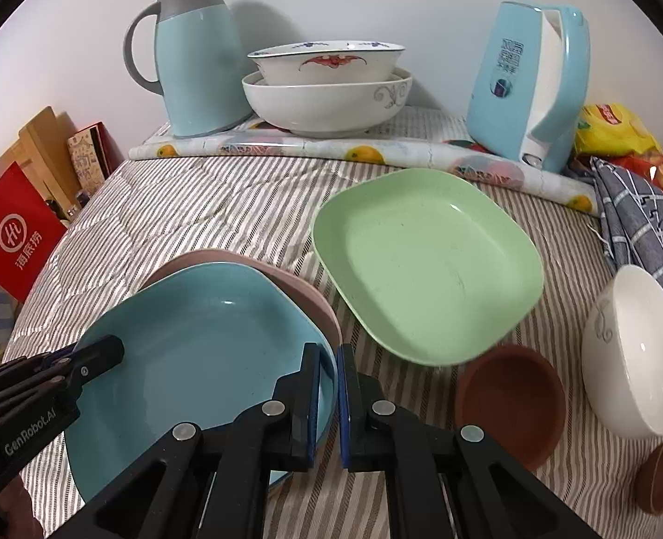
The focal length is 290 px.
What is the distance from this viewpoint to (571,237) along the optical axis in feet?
0.69

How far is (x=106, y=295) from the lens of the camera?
19.4 centimetres

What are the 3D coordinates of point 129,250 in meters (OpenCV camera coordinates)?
(-0.193, -0.020, 0.224)

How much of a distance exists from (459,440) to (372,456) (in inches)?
0.92

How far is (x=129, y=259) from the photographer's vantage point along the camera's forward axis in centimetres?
21.7

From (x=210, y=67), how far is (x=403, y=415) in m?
0.39

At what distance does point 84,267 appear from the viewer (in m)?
0.21

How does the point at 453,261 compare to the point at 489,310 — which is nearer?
the point at 489,310

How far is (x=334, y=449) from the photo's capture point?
12.9cm

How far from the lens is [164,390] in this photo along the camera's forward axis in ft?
0.44

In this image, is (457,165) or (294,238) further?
(457,165)

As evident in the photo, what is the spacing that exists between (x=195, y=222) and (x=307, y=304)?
0.15 m

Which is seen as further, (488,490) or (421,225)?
(421,225)

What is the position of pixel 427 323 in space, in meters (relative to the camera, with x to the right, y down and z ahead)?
(0.060, 0.034, 0.170)

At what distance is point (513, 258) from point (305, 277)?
150 mm

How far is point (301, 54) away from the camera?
203 millimetres

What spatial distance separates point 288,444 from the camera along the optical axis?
64 mm
